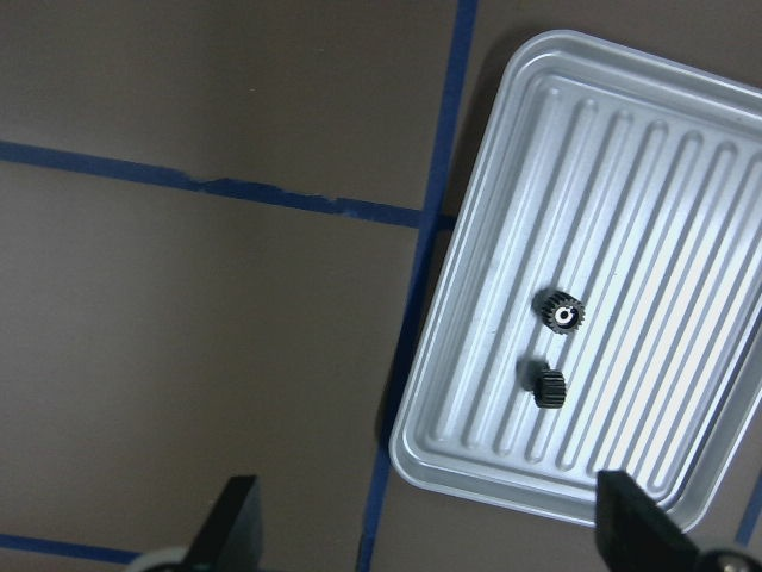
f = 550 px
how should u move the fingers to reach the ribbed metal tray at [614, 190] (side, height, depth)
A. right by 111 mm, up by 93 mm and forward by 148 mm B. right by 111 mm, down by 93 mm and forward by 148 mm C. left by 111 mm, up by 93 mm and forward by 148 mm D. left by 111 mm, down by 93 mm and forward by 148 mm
A
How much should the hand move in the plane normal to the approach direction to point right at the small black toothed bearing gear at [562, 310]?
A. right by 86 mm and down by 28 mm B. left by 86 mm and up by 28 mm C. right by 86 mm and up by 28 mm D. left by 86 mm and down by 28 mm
C
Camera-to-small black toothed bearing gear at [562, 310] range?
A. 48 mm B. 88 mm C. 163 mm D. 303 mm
D
